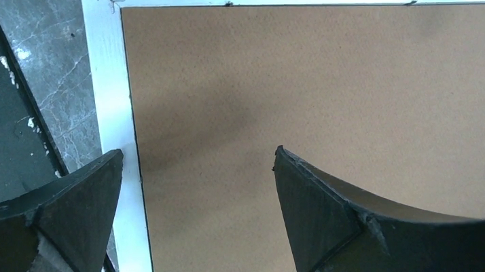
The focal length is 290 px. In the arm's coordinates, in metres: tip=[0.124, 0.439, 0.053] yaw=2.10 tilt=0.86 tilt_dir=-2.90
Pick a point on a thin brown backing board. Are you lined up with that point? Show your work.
Thin brown backing board: pixel (353, 84)
Going straight down, the gripper lands at: (187, 149)
Offset right in the image ≈ 0.119 m
Offset up in the image ≈ 0.039 m
Image right, in the arm's axes = (cos(yaw), sin(yaw)) = (cos(2.10), sin(2.10)) = (-0.505, 0.863)
Image up, in the arm's axes = (-sin(yaw), cos(yaw)) = (-0.863, -0.505)
Move = offset right · image right + offset up · image up = 0.119 · (-0.505, 0.863) + 0.039 · (-0.863, -0.505) = (-0.094, 0.083) m
Target = tip + move = (0.124, 0.439) + (-0.094, 0.083) = (0.030, 0.522) m
Distance to move = √((-0.094)² + 0.083²) = 0.125 m
Lined up (within 0.02 m)? 0.125 ≥ 0.02, so no
